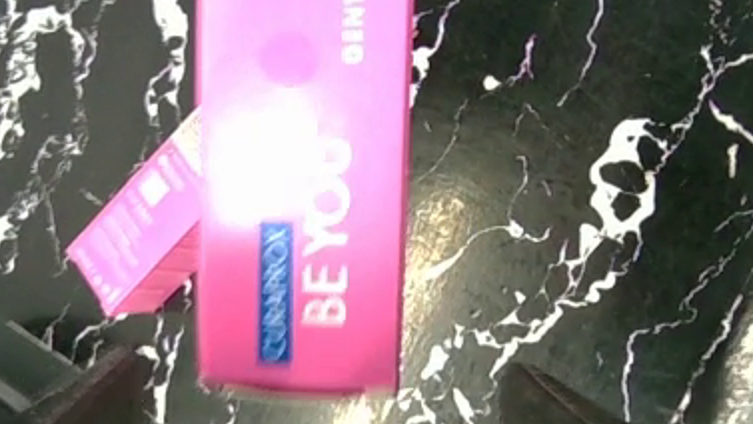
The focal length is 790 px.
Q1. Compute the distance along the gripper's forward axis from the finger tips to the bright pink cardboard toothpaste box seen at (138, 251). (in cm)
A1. Estimated 14.3 centimetres.

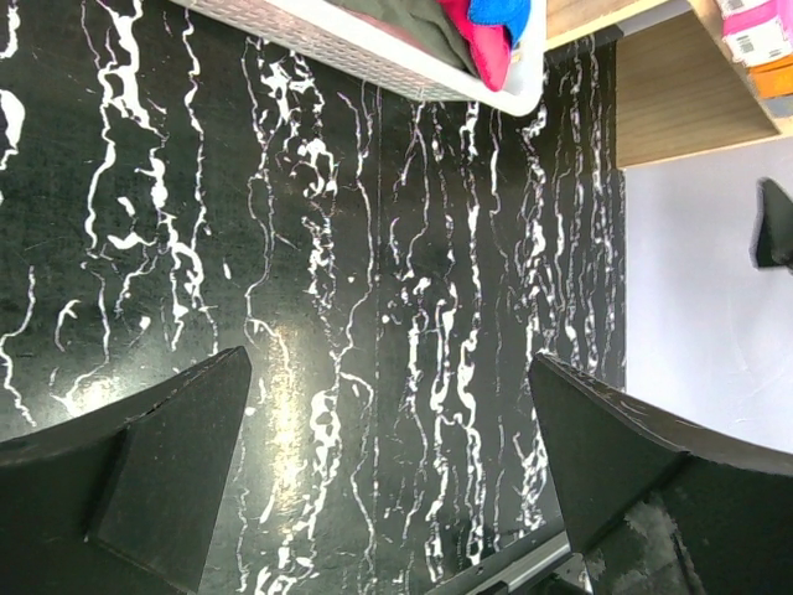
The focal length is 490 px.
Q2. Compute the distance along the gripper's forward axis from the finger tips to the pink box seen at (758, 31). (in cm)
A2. Estimated 28.7 centimetres.

